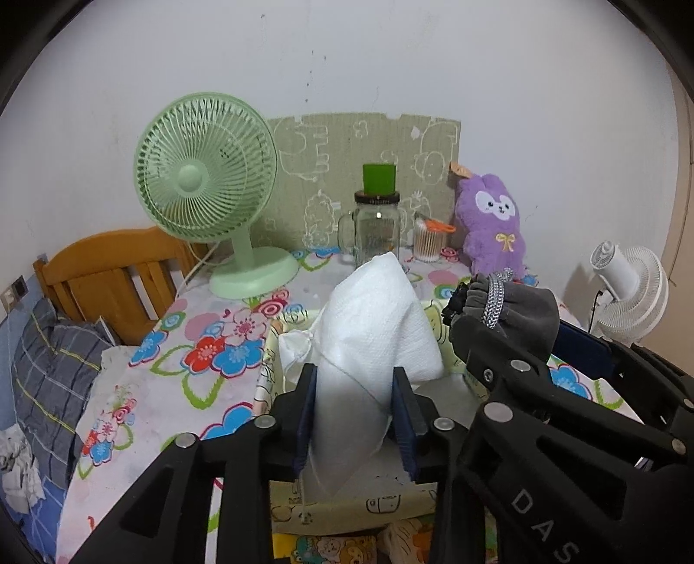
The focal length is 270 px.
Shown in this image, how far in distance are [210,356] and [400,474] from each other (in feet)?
0.856

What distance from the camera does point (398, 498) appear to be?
0.095m

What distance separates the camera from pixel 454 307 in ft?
0.437

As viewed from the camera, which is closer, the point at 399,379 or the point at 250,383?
the point at 399,379

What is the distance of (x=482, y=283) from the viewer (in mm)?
115

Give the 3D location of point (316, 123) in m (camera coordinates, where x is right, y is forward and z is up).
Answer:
(-0.063, 0.419, 0.340)

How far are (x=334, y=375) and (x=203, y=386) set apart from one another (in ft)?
0.785

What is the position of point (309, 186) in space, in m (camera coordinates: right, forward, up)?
(-0.081, 0.491, 0.232)

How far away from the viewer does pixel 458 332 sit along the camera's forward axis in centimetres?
10.9

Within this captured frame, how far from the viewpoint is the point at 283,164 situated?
46.3cm

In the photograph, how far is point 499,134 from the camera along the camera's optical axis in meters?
0.414

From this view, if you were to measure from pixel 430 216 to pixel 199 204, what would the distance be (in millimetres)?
439

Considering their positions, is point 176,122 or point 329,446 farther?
point 176,122

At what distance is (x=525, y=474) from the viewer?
0.116ft

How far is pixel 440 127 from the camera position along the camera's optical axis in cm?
41.9

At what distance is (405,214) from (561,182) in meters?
0.432

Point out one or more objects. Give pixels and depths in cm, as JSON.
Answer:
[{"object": "tray", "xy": [347, 512], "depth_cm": 9.0}, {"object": "white cloth bag", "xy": [373, 330], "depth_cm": 10.7}]

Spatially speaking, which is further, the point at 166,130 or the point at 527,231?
the point at 527,231
